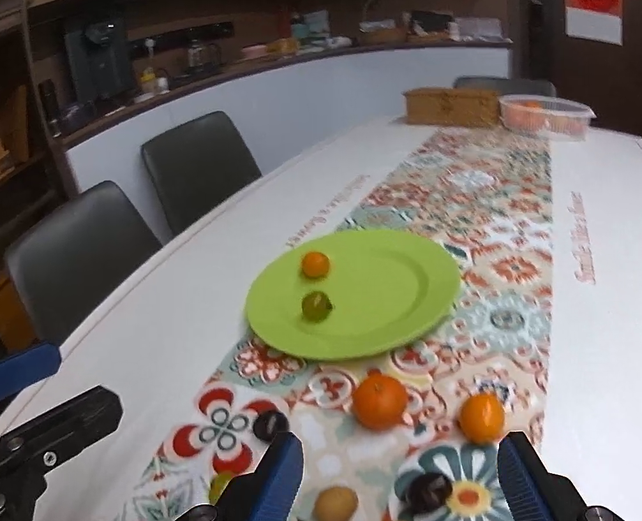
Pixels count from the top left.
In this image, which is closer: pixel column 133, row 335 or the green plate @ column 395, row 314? the green plate @ column 395, row 314
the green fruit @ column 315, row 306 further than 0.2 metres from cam yes
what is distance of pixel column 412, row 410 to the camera about 0.272 metres
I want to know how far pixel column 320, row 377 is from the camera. about 0.322 metres
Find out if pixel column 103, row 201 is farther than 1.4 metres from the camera no
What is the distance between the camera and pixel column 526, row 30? about 1.758 metres
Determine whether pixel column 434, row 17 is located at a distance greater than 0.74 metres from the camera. yes
